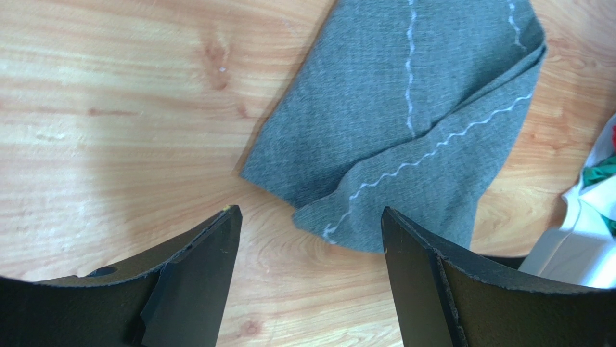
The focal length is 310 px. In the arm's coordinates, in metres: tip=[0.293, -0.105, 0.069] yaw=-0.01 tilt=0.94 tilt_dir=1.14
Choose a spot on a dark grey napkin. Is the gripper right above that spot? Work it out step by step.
Dark grey napkin: at (390, 131)
Going straight down, the gripper lands at: (264, 201)
Error right in the image ~ 0.104 m
Error up in the image ~ 0.051 m
Image right, in the arm's axes = (cos(yaw), sin(yaw)) = (cos(-0.01), sin(-0.01)) = (1.000, -0.010)
Image up, in the arm's axes = (-sin(yaw), cos(yaw)) = (0.010, 1.000)
Move = error right * image right + error up * image up = 0.104 * (1.000, -0.010) + 0.051 * (0.010, 1.000) = (0.105, 0.050) m
Goal = tip + move = (0.293, -0.105) + (0.105, 0.050) = (0.398, -0.055) m
Distance to move = sqrt(0.105**2 + 0.050**2) = 0.116 m
Lined up (within 0.02 m)? 0.116 >= 0.02, so no
